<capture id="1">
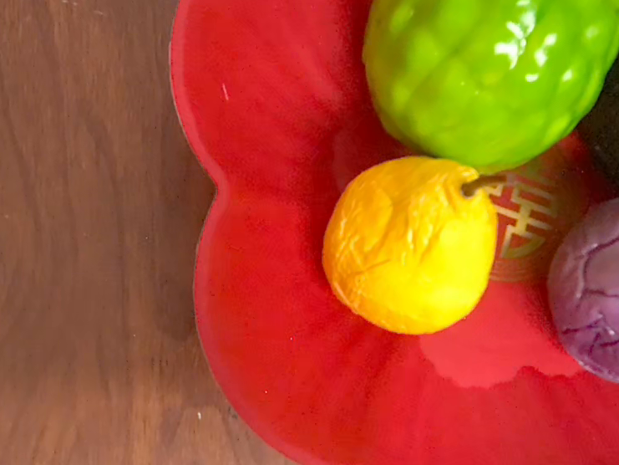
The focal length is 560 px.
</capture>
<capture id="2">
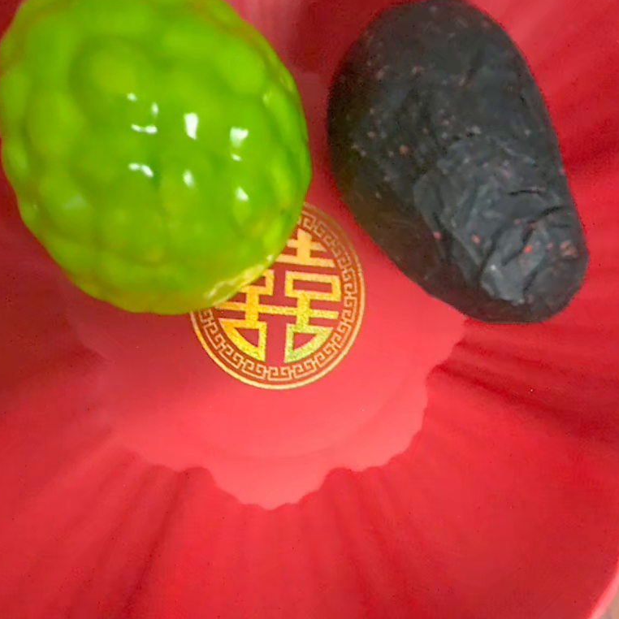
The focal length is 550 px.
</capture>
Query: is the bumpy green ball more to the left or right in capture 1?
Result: right
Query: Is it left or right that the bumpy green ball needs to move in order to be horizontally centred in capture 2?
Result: right
